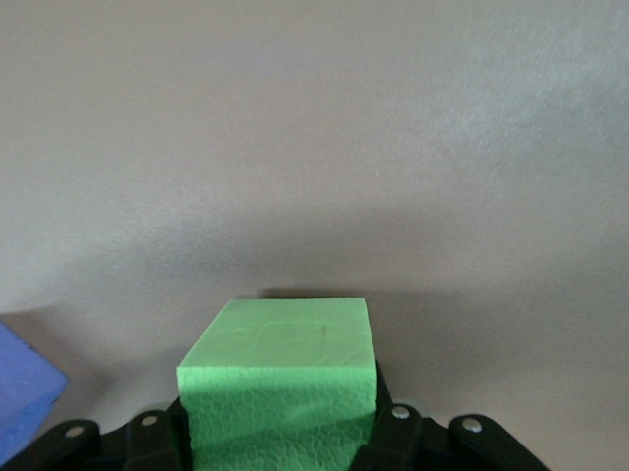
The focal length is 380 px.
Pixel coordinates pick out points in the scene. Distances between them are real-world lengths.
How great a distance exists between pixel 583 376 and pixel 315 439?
0.124m

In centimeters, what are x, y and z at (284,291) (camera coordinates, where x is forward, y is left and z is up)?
(18.0, 1.5, -2.6)

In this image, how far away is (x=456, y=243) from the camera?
16.3cm

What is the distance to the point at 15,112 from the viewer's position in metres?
0.192

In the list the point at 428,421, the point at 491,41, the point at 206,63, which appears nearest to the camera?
the point at 428,421

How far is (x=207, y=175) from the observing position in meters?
0.178

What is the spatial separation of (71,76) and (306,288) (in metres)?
0.154

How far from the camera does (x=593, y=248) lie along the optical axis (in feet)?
0.504

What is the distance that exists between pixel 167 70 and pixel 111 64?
1.15 inches

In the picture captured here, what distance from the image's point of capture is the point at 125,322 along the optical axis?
0.199 metres

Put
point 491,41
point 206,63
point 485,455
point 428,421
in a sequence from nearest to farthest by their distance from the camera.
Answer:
point 485,455 → point 428,421 → point 491,41 → point 206,63

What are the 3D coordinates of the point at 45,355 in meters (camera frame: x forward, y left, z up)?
(0.212, 0.153, -0.067)

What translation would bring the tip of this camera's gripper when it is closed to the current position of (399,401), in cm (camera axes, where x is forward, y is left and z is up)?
(1.4, -5.0, -1.8)

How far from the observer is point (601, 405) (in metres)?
0.162

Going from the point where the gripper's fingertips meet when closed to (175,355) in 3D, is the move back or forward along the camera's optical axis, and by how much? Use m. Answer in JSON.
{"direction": "forward", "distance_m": 0.032}

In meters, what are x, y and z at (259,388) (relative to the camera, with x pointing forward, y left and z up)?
(0.112, 0.017, -0.045)

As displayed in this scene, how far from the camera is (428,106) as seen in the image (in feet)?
0.514

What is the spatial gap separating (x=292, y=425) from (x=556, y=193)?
0.440 ft

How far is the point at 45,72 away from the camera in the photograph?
185mm

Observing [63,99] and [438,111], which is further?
[63,99]

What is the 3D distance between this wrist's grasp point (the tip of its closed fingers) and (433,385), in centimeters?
6.6

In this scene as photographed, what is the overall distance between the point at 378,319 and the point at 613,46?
14.1cm

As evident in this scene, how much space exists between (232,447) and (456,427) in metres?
0.067

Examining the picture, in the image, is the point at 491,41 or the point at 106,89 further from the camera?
the point at 106,89

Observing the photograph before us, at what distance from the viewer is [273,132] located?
0.557 feet

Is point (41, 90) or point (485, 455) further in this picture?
point (41, 90)

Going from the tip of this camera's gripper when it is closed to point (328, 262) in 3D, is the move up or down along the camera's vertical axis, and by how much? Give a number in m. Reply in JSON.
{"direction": "up", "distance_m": 0.048}
